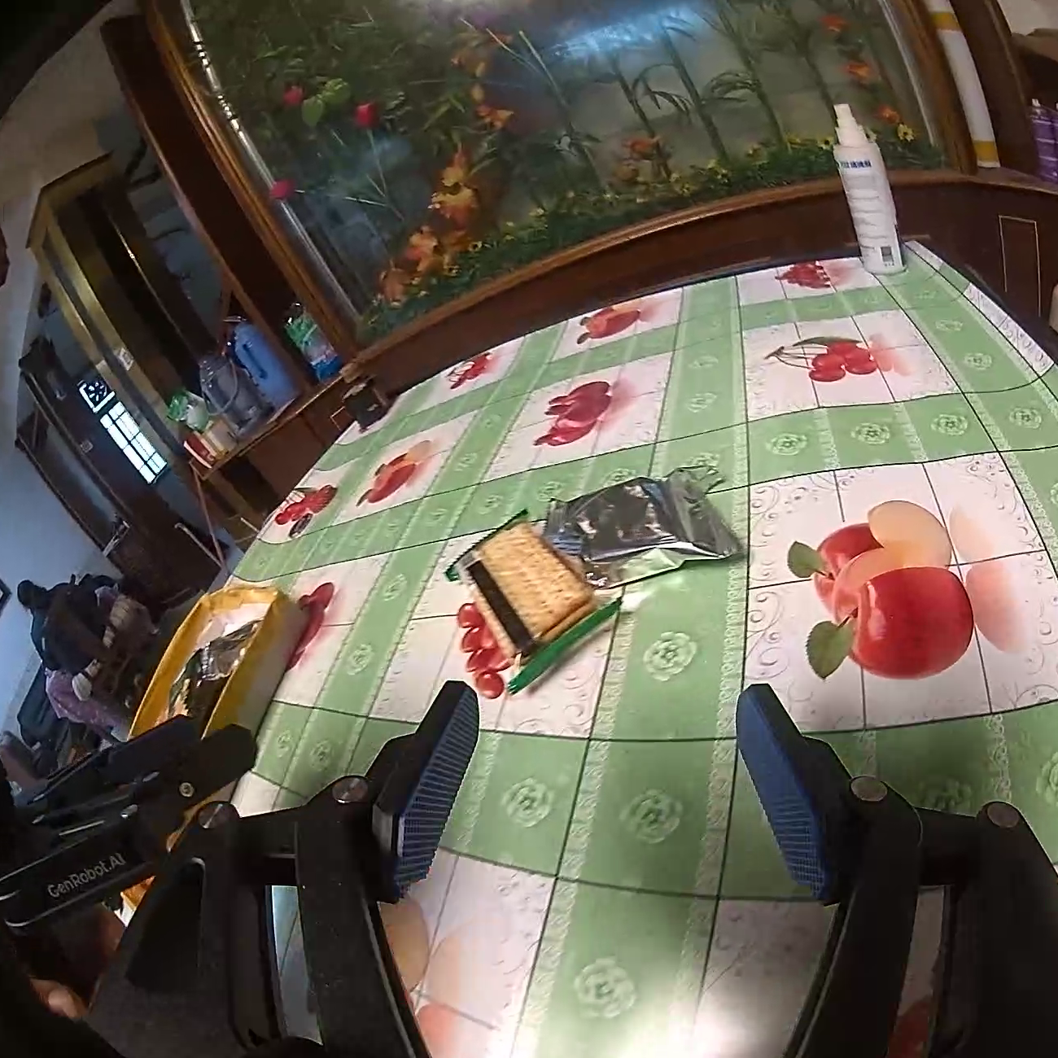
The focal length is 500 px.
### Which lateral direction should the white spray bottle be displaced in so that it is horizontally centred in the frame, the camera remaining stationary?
Left

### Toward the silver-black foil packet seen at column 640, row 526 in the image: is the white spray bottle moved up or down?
Down

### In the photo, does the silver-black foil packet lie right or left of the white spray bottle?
Left

